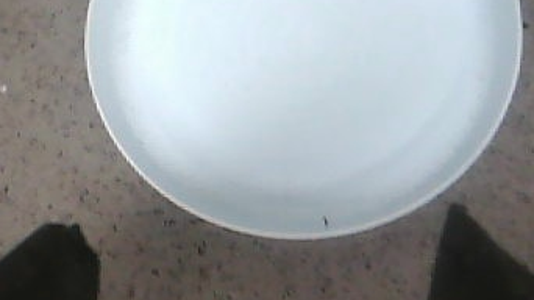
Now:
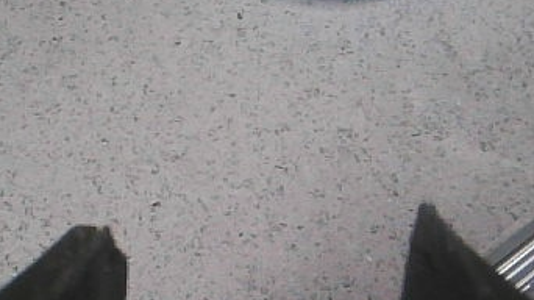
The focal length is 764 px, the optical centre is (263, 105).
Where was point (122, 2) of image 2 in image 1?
hidden
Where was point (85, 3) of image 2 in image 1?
hidden
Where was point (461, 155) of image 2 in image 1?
out of view
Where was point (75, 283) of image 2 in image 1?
on the gripper
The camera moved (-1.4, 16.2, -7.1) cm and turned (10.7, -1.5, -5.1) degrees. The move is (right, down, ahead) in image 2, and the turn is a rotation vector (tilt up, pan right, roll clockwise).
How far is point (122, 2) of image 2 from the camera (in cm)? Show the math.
In image 1: hidden, so can't triangulate
Depth by eye: about 38.0 cm
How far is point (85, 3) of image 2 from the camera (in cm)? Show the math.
In image 1: hidden, so can't triangulate
Depth by eye: about 38.1 cm
